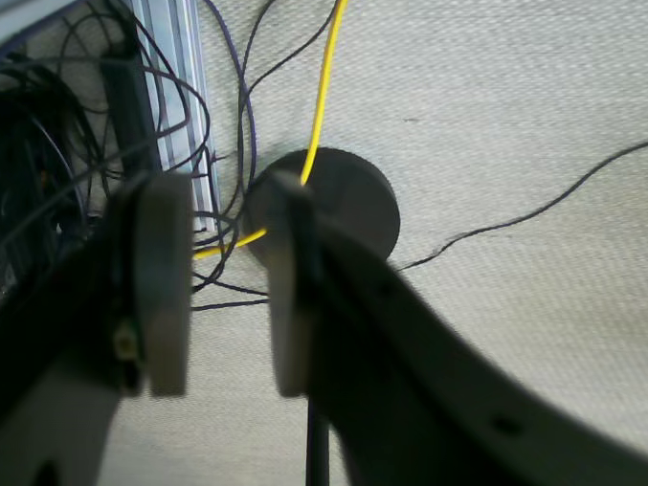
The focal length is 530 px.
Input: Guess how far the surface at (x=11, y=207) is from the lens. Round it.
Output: 56 cm.
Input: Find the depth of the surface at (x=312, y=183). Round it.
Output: 75 cm.
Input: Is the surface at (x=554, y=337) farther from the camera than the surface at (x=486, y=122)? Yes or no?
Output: Yes.
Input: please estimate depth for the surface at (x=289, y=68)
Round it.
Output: 68 cm.
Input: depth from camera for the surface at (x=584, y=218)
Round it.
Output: 82 cm.
